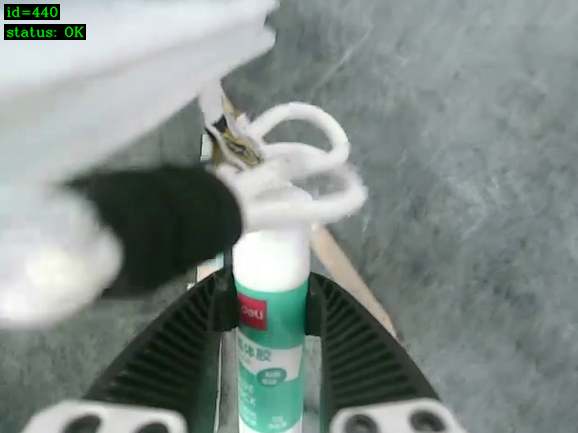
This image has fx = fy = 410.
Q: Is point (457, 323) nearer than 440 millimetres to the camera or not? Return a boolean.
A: True
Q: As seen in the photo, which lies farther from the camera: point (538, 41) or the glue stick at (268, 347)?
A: Point (538, 41)
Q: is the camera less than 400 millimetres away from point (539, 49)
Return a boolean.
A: True
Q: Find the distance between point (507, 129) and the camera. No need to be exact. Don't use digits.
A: Two hundred sixteen millimetres
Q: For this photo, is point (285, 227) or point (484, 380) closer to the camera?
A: Point (285, 227)
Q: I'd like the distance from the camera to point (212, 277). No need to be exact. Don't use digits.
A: One hundred twenty-two millimetres
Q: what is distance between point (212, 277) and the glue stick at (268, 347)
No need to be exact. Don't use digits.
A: Twenty-six millimetres
